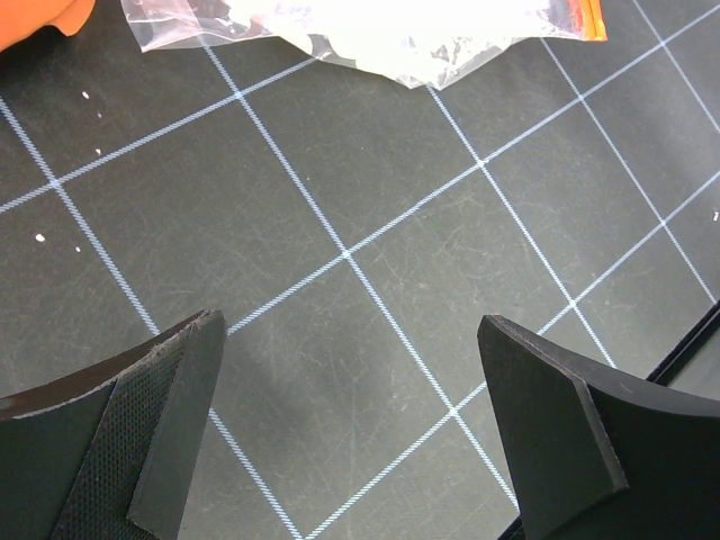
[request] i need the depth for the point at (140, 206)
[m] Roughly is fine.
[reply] 0.22
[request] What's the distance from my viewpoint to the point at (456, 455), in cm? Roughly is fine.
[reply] 25
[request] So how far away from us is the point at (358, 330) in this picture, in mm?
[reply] 243
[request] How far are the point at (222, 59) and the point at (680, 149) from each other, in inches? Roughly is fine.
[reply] 13
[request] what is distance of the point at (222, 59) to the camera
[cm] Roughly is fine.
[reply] 25
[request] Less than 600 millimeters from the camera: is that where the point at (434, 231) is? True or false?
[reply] true
